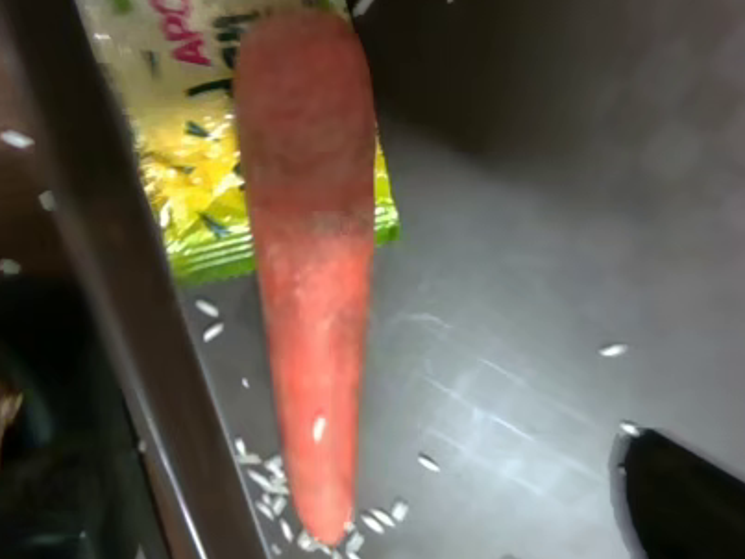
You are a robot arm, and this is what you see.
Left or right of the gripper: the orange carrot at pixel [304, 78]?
My answer: left.
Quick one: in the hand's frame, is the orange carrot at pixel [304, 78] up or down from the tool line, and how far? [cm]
Move the gripper 5.2 centimetres up.
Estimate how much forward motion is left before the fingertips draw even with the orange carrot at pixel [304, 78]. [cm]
Around 4.3 centimetres forward.
